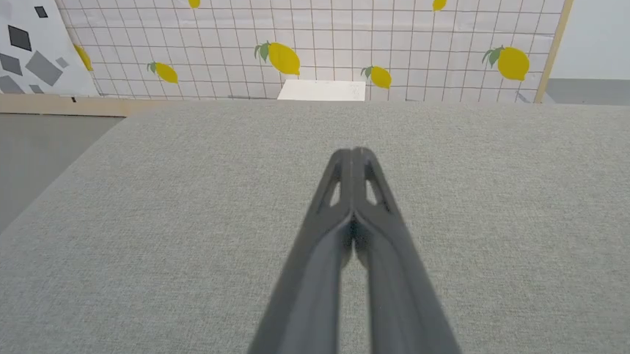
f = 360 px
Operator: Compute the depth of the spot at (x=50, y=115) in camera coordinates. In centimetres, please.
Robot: 121
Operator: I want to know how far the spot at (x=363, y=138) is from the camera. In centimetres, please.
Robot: 37
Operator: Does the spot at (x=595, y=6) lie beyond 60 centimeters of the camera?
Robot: Yes.
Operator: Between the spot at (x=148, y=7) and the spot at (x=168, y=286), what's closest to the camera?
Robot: spot at (x=168, y=286)
